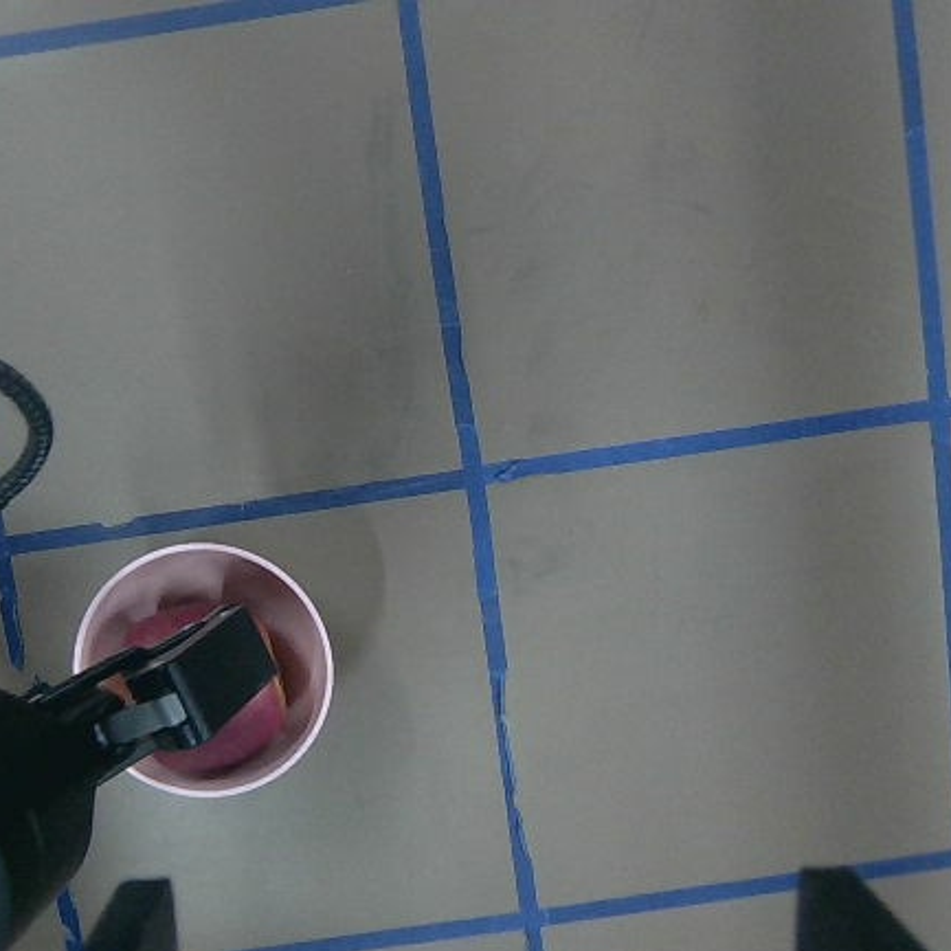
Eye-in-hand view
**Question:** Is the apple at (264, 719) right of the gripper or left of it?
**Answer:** The apple at (264, 719)? left.

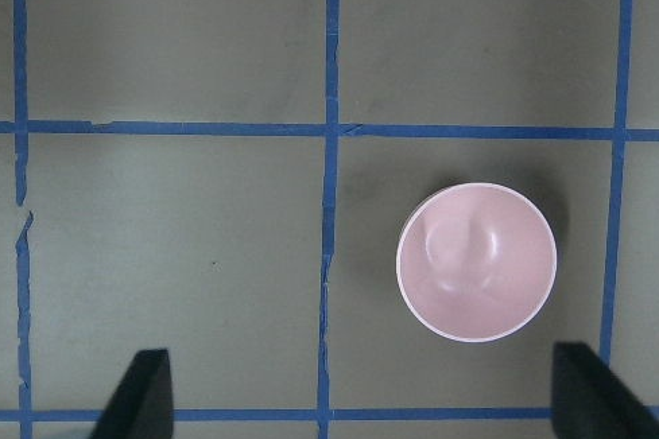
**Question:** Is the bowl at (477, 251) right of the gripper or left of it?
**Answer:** The bowl at (477, 251)? right.

